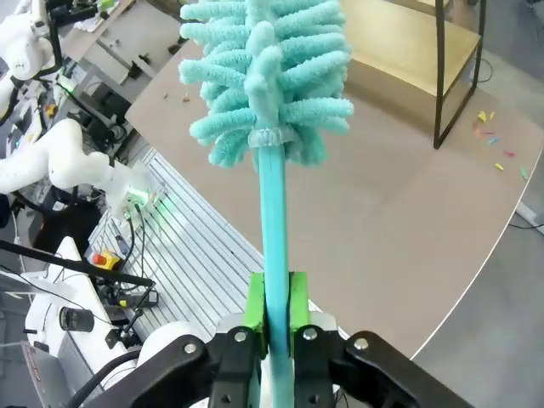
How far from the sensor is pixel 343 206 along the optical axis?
0.604 meters

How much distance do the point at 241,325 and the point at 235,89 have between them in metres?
0.086

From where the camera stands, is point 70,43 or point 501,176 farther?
point 70,43

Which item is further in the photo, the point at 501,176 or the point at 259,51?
the point at 501,176

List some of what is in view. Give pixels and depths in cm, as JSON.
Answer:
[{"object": "teal duster", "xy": [268, 81], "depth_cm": 9.8}]

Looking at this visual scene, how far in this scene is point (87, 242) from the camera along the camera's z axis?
2268 mm

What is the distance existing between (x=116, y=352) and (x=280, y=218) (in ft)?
2.982

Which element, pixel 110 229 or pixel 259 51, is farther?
pixel 110 229

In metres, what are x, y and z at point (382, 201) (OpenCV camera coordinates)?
(0.214, -0.014, 0.571)

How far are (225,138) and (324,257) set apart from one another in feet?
1.638

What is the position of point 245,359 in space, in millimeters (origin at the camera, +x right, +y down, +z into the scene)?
(-8, 46, 87)

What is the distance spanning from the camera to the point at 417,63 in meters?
0.451

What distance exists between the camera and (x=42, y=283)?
849mm

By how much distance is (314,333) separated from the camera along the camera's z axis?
10.1cm

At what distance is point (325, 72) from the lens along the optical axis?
10.3 cm

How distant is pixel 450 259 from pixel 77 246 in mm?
2605

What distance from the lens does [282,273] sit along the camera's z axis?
11.9cm

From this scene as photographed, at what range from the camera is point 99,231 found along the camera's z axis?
1128 millimetres
